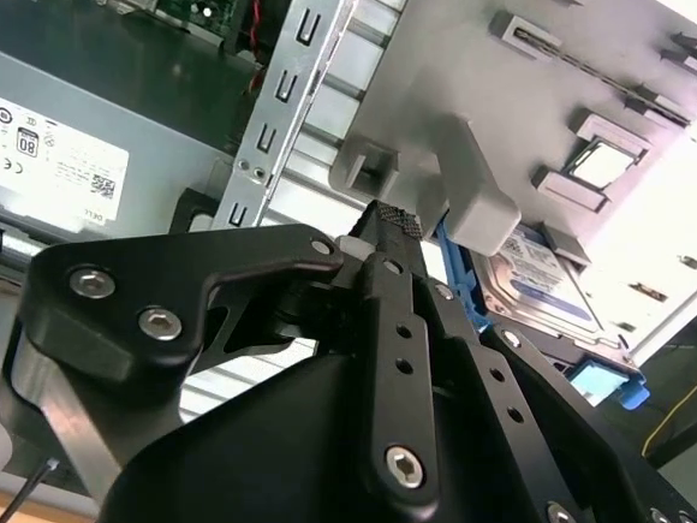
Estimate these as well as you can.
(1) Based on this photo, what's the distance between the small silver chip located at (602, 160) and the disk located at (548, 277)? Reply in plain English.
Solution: Roughly 10.2 centimetres in a straight line.
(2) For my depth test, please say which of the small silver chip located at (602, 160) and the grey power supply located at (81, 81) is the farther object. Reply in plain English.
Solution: The small silver chip lies farther out.
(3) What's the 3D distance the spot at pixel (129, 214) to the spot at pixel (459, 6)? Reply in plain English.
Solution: Just about 23.8 centimetres.
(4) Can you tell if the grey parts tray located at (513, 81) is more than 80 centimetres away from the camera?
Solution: Nope
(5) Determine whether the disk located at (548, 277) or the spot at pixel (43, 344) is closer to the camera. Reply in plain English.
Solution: Pretty sure it's the spot at pixel (43, 344).
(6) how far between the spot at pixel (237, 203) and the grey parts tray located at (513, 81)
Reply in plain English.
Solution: Roughly 22.4 centimetres in a straight line.
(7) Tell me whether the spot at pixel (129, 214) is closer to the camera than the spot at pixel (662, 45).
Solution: Yep
